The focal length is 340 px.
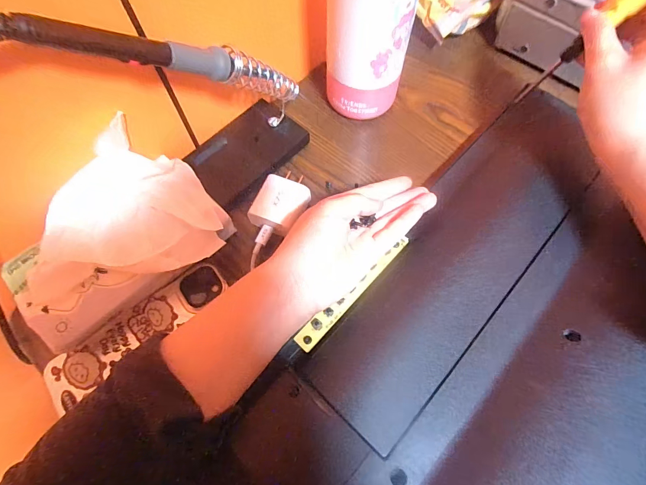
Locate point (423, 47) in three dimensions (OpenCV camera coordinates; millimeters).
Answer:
(117, -227, 399)

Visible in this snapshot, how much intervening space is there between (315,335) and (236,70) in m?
0.204

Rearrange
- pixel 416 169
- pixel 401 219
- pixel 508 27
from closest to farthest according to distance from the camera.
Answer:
pixel 401 219 < pixel 416 169 < pixel 508 27

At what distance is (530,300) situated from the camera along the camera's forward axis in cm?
23.4

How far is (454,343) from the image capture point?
0.746 ft

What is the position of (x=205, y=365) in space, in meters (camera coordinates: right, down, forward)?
(-0.068, 0.071, 0.198)

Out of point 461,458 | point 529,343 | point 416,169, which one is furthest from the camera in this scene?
point 416,169

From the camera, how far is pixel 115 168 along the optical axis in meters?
0.243

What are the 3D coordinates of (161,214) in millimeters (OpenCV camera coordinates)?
(-118, -21, 250)

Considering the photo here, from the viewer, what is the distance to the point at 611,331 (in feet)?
0.691

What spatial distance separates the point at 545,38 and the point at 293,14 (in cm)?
25.8

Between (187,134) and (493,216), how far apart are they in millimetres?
269

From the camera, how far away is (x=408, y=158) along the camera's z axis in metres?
0.340

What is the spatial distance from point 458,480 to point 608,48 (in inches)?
11.42

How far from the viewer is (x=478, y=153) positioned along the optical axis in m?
0.318

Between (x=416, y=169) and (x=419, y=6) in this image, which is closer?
(x=416, y=169)

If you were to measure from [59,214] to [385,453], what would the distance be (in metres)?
0.261

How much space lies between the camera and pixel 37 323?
232mm

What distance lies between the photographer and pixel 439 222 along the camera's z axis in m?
0.283

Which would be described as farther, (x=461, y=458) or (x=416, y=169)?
(x=416, y=169)

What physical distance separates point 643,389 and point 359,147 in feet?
0.902

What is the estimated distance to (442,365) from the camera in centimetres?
22.1
